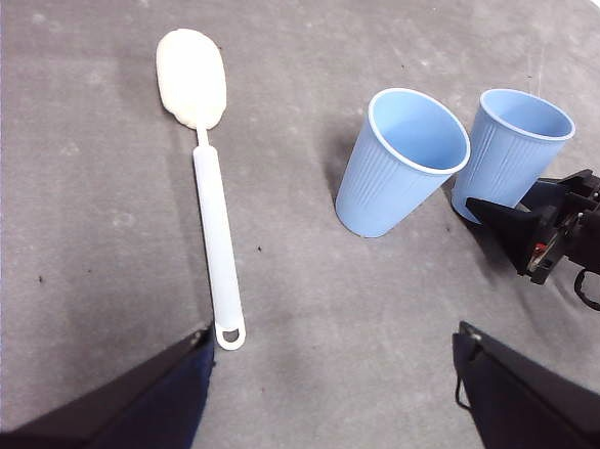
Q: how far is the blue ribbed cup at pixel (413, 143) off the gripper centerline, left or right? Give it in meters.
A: 0.065 meters to the right.
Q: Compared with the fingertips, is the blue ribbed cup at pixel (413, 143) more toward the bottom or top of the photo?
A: Top.
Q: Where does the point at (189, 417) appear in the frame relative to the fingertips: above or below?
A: Below.
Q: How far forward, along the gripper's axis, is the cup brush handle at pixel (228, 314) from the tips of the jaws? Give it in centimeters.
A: Around 16.3 centimeters.
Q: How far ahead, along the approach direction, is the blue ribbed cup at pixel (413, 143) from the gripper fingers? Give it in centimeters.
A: Around 28.4 centimeters.
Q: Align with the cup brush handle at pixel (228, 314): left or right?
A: Left.
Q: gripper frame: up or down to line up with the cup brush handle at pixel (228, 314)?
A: Down.
